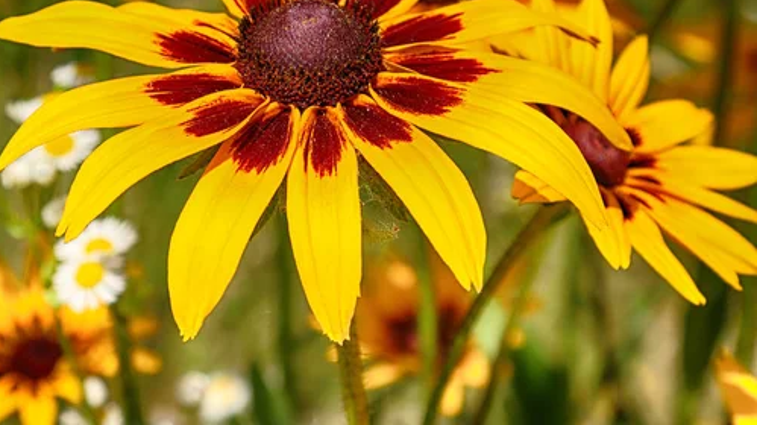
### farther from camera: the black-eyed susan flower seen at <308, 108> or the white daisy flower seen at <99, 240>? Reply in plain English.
Checking the black-eyed susan flower seen at <308, 108> against the white daisy flower seen at <99, 240>, the farther from the camera turns out to be the white daisy flower.

